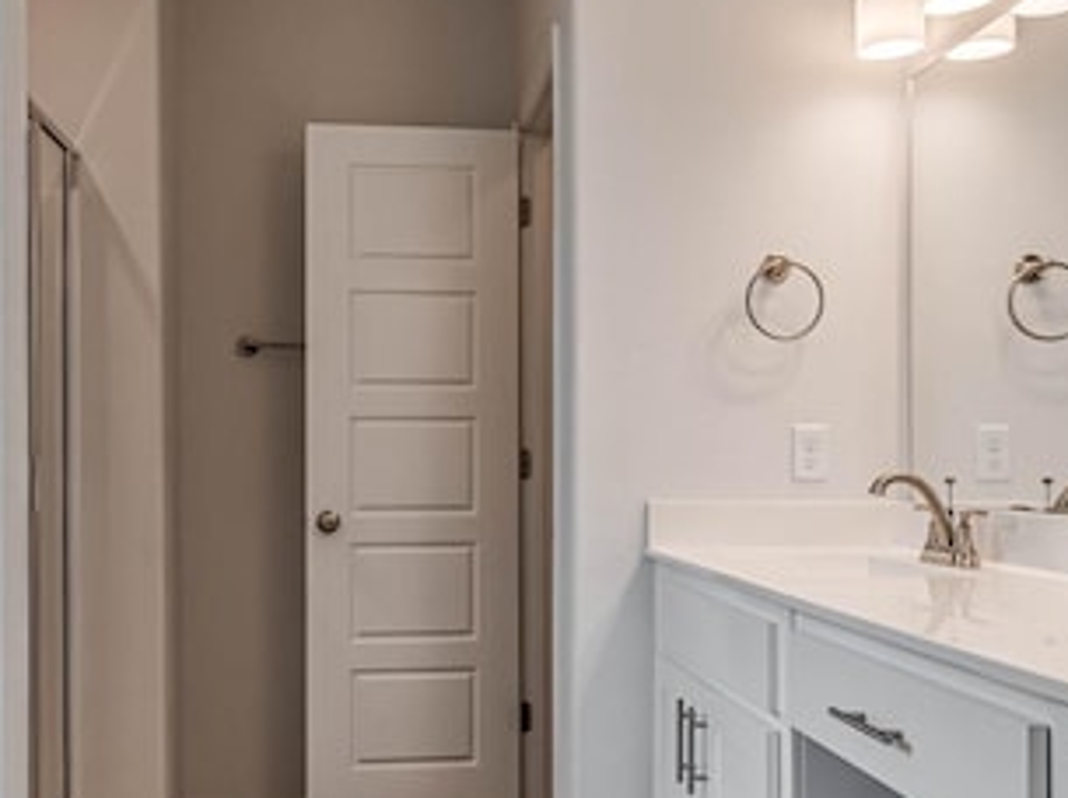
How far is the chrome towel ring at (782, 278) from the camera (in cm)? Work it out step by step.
Opposite edges: (782, 253), (782, 344)
True size ~ 18.7 cm
Size in the image = 344 - 253 = 91 px
Focal length ~ 1340 px
Distance from the camera = focal length * true size / size in the image = 1340 * 18.7 / 91 = 275.4 cm
